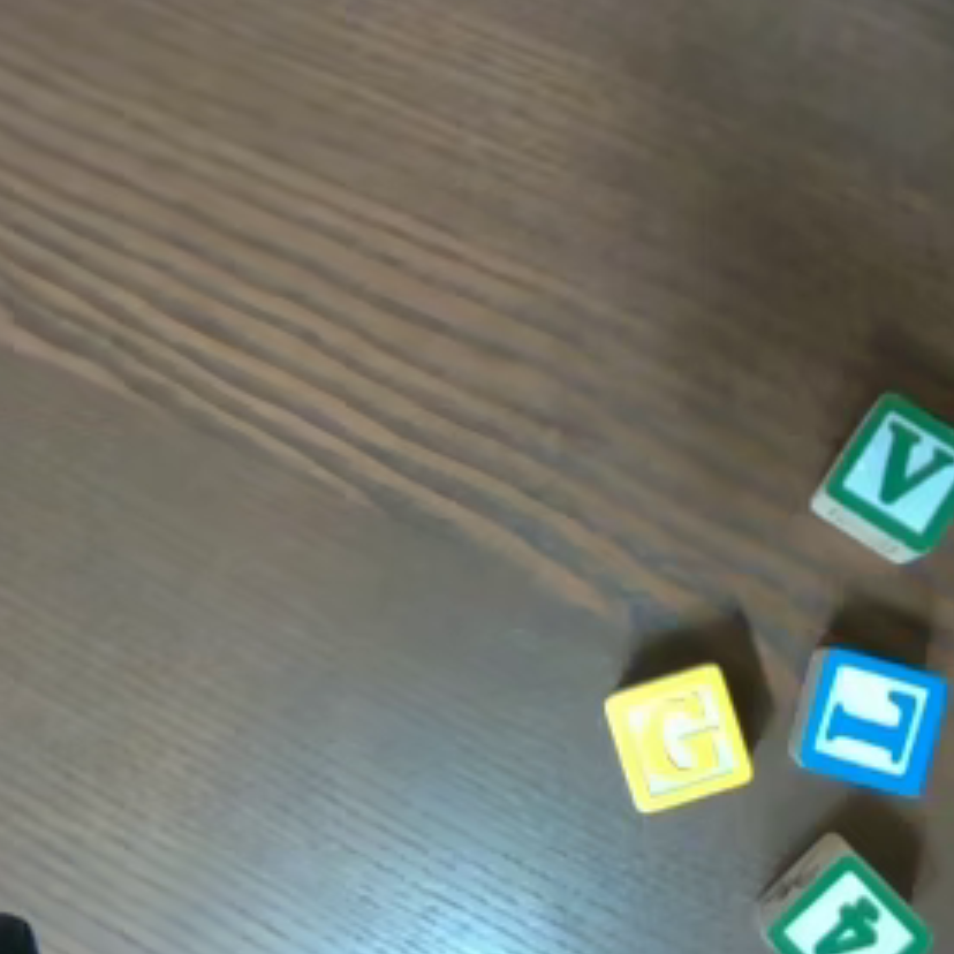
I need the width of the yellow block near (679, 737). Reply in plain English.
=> That'd be about 30 mm.
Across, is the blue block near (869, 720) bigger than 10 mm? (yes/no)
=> yes
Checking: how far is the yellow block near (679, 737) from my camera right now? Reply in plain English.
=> 276 mm from the camera.
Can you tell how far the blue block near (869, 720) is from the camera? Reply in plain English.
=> Estimated at 271 mm.
